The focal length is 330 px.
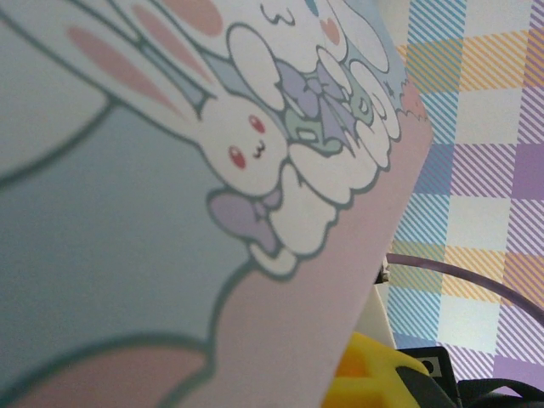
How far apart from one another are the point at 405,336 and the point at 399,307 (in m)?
0.05

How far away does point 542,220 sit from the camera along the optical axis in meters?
0.52

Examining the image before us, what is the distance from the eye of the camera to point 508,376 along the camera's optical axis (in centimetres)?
54.9

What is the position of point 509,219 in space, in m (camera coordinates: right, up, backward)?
(0.395, -0.024, -0.538)

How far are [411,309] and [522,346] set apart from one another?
0.17 meters

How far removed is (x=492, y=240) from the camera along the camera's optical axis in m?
0.55

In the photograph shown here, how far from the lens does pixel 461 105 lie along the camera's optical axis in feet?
1.84

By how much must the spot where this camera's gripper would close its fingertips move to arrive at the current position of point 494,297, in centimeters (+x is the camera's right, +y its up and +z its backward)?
(38.0, -11.9, -46.1)

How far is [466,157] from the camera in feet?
1.84

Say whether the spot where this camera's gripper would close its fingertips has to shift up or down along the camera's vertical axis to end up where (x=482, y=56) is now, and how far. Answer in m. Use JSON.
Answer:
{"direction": "up", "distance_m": 0.280}

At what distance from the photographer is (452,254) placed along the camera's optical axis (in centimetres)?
57.6

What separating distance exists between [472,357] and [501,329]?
6.9cm

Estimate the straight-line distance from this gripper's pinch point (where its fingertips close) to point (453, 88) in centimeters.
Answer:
61.5

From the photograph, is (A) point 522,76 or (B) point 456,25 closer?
(A) point 522,76

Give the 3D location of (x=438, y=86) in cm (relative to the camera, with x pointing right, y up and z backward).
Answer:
(29.7, 20.7, -57.5)

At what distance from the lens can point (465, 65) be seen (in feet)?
1.82

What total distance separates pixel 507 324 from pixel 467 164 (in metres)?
0.27

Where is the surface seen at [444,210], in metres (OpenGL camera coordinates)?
(0.310, -0.009, -0.579)

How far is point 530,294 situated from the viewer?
532 mm

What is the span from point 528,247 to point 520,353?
0.572 feet

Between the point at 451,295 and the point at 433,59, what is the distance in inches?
16.25

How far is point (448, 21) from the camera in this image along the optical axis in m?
0.56
